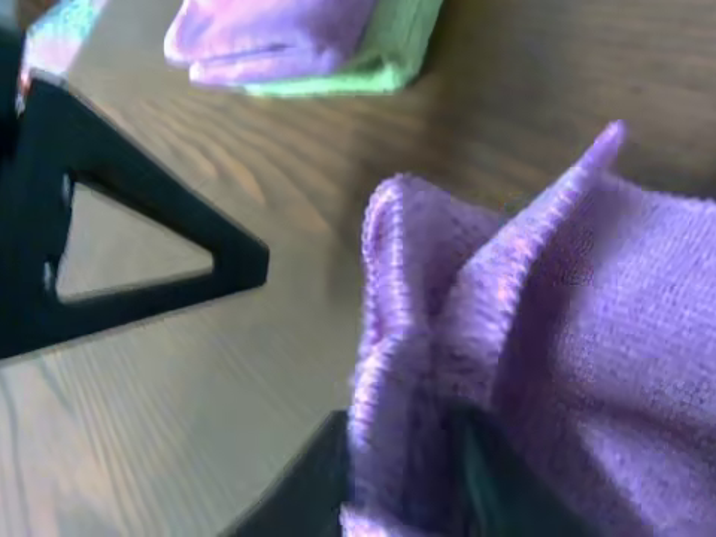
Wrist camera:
How far is the green cloth located at (375, 61) located from the spot at (600, 337)?
The green cloth located at (375, 61) and the spot at (600, 337) are 0.168 meters apart.

Measure the straight-line distance from the spot at (533, 81) to the spot at (319, 230).
The segment joining the spot at (533, 81) and the spot at (319, 230) has a length of 0.115 meters.

What distance is there between the spot at (129, 45) and the spot at (60, 503)?
Measured in 3D, the distance from the spot at (129, 45) to the spot at (60, 503) is 0.430 meters.

what's the gap in depth from the green cloth located at (375, 61) to the spot at (60, 503)
Compared with the green cloth located at (375, 61), the spot at (60, 503) is farther from the lens by 0.078 meters.

